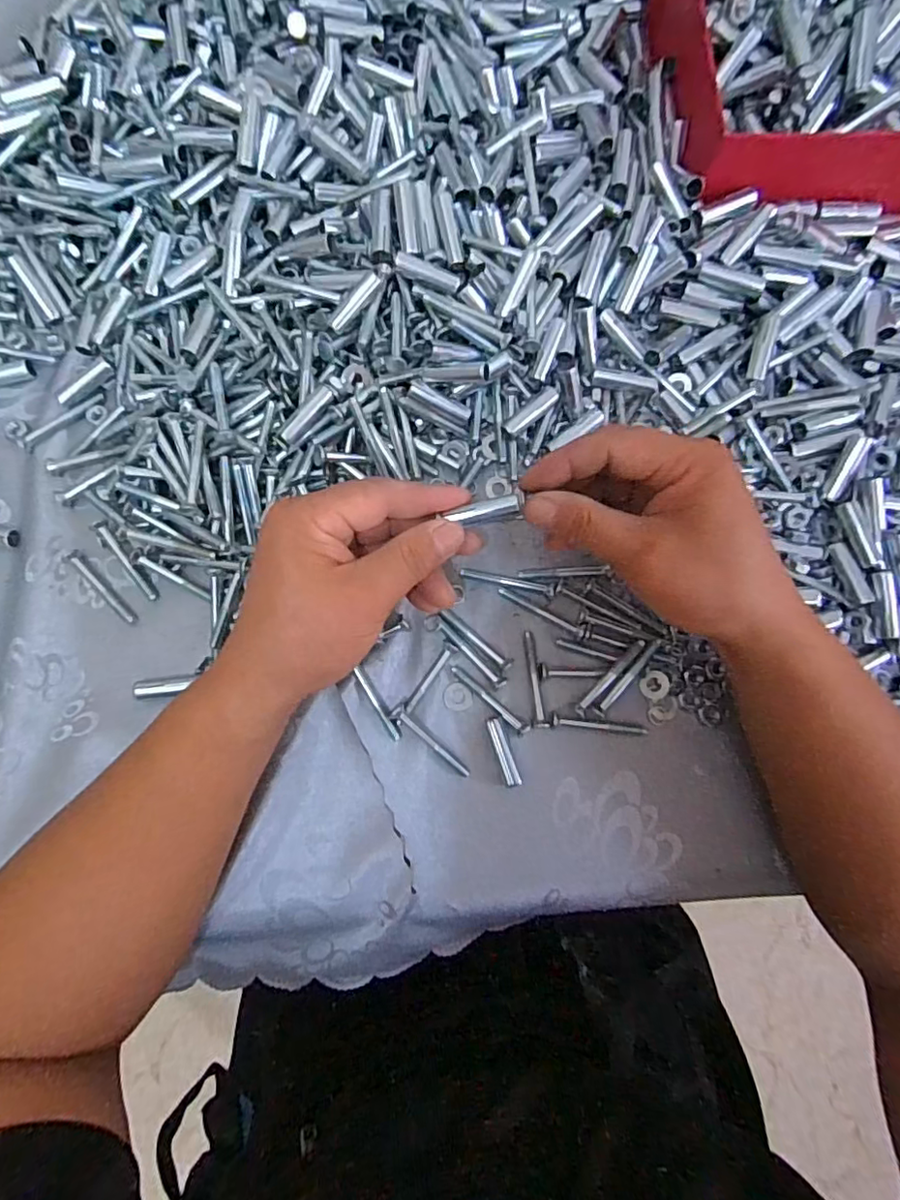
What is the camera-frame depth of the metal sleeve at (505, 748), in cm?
33.4
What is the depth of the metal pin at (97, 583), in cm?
35.0
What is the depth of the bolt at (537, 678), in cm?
34.1
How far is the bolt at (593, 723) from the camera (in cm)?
33.6
